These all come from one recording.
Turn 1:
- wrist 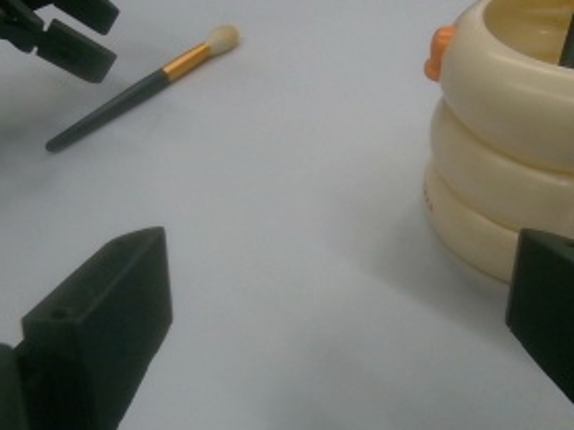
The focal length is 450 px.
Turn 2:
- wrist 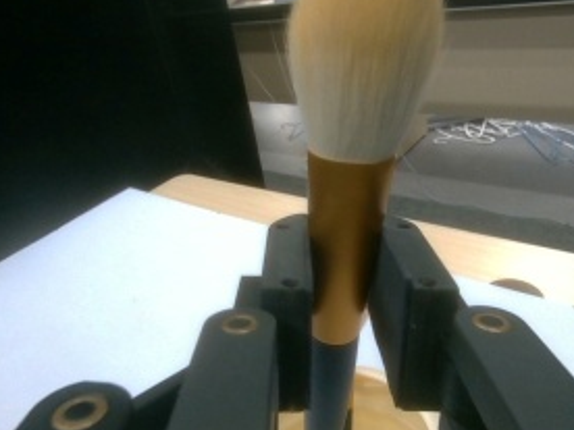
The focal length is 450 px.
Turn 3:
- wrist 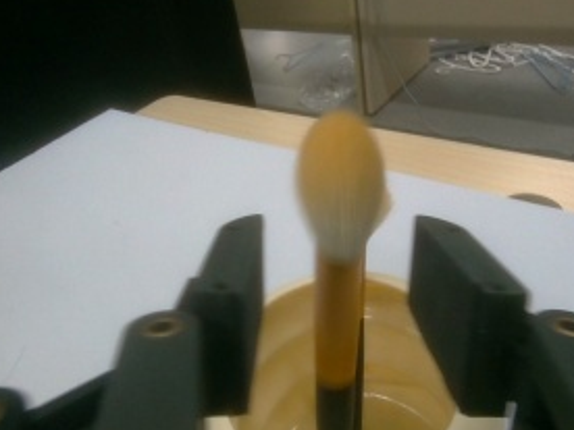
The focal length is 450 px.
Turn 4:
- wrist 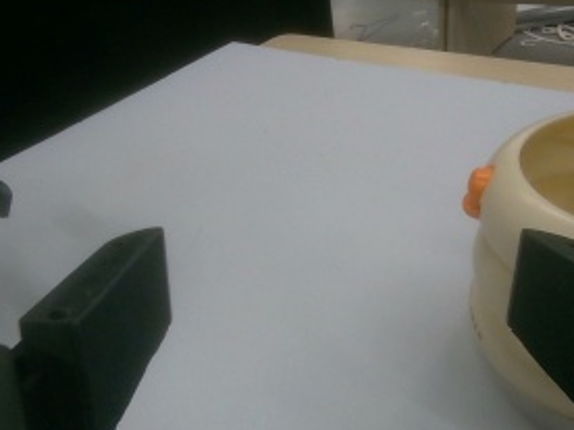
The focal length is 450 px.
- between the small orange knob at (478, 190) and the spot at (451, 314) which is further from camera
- the spot at (451, 314)
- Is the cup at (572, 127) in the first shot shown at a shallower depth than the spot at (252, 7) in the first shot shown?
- yes
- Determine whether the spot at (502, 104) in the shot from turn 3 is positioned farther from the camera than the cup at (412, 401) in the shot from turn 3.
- yes
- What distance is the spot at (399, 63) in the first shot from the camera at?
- roughly 34.1 cm
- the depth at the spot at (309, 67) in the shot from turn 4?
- roughly 52.5 cm
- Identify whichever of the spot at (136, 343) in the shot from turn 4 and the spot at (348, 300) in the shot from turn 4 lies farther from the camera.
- the spot at (348, 300) in the shot from turn 4
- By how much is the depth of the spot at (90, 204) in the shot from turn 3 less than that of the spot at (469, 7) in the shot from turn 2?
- 94.9 cm
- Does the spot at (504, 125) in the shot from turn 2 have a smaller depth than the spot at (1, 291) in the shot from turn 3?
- no
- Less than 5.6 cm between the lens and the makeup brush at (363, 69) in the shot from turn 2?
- no
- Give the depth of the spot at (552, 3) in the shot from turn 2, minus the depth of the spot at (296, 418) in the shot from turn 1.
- 111.0 cm
